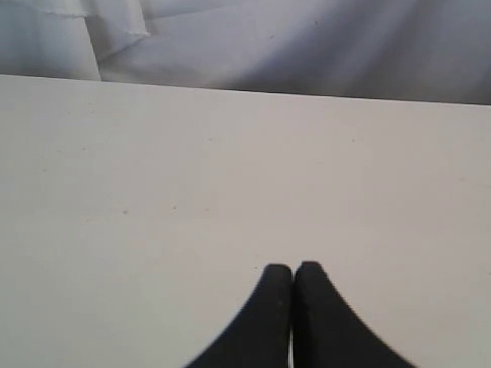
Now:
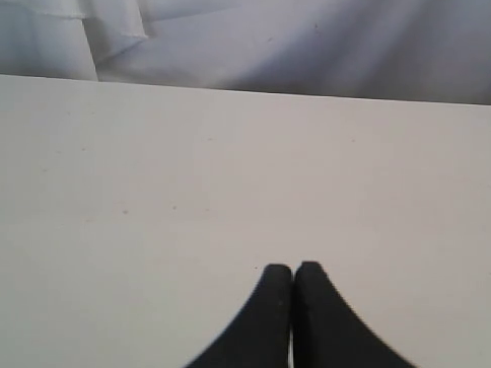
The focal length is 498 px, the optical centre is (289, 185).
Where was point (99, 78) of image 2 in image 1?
[102, 76]
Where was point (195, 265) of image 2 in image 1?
[195, 264]
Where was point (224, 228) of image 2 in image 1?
[225, 227]
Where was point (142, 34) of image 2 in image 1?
[144, 32]
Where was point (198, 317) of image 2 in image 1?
[198, 317]
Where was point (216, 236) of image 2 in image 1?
[217, 235]
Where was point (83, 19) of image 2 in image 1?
[86, 17]
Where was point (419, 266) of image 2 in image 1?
[419, 265]
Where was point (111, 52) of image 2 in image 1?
[113, 49]
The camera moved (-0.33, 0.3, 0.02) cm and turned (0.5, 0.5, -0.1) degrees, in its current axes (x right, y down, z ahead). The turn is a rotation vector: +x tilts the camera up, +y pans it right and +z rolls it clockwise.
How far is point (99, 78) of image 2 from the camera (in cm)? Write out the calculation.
Match in image 1: (102, 76)
Lens distortion: small
With the camera's turn undone = (102, 76) rotated by (-0.5, -0.5, 0.1) degrees = (98, 80)
Shift in y = 80 - 78 = 2 px, too small to triangulate
Depth ≈ 84.5 cm
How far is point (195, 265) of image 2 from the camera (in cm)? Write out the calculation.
Match in image 1: (195, 264)
Lens distortion: small
With the camera's turn undone = (195, 264) rotated by (-0.5, -0.5, 0.1) degrees = (190, 268)
Shift in x = 190 - 195 = -5 px, too small to triangulate
Depth ≈ 38.9 cm
